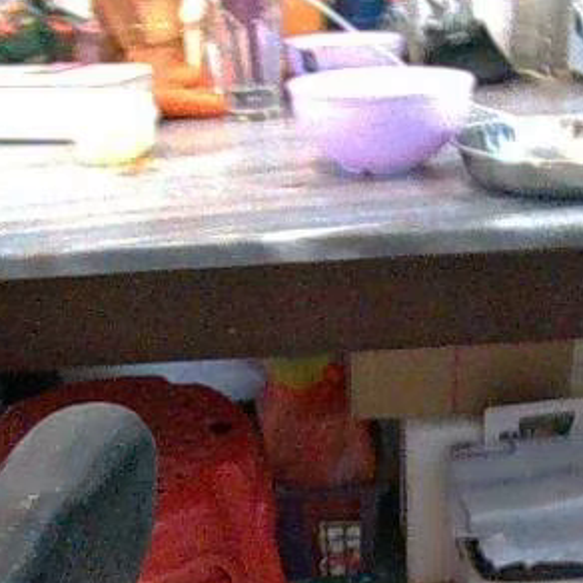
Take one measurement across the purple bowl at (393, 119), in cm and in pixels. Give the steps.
Actual size ≈ 12.5 cm
Edge pixels: (294, 119), (466, 119)
Size in the image = 466 − 294 = 172 px
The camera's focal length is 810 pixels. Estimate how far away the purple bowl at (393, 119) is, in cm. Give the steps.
Distance from the camera = focal length × actual size ÷ size in the image = 810 × 12.5 ÷ 172 = 58.9 cm
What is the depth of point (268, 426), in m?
1.15
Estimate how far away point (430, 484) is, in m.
1.13
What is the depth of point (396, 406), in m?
1.09
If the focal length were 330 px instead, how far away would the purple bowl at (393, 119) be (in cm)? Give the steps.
Distance from the camera = focal length × actual size ÷ size in the image = 330 × 12.5 ÷ 172 = 24.0 cm
